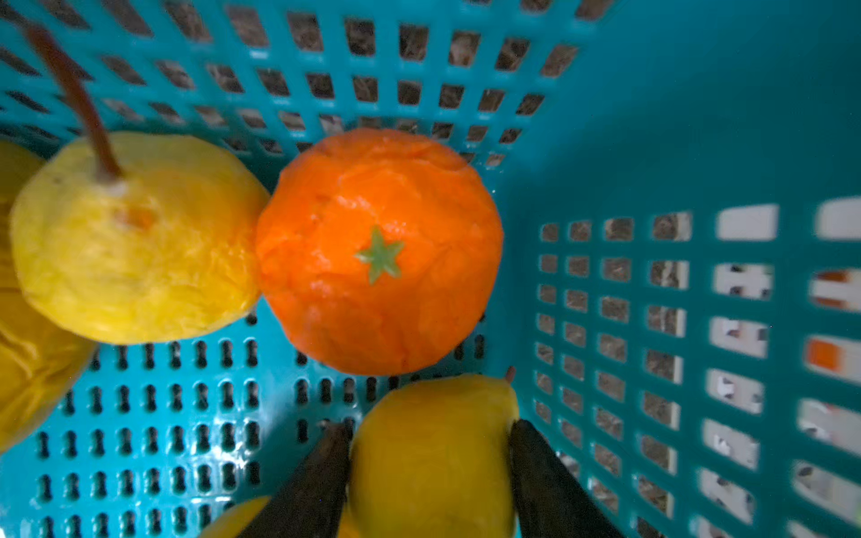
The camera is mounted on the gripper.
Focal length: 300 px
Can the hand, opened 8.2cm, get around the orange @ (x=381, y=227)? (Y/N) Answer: Y
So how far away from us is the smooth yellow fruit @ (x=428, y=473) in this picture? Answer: about 7cm
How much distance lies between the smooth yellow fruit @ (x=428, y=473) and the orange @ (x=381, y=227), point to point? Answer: about 6cm
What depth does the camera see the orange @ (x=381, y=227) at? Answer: about 7cm
